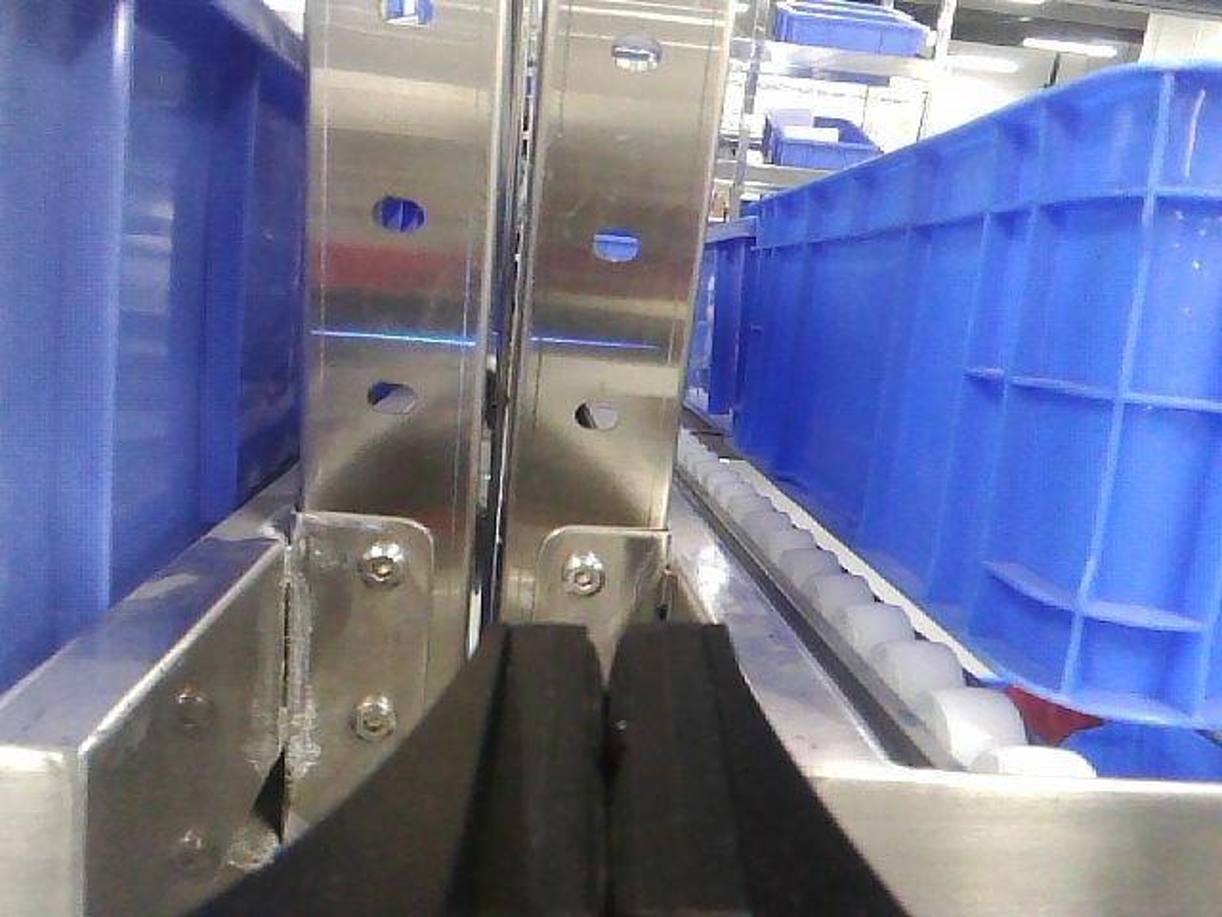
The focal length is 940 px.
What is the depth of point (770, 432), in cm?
58.0
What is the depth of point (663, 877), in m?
0.07
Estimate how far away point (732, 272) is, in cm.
65.1
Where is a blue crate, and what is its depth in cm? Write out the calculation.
Location: (982, 390)
Endpoints: (978, 121), (978, 654)
Span in the image = 654 - 121 = 533 px
Real span: about 16.7 cm
Depth = focal length * real span / span in the image = 940 * 16.7 / 533 = 29.5 cm
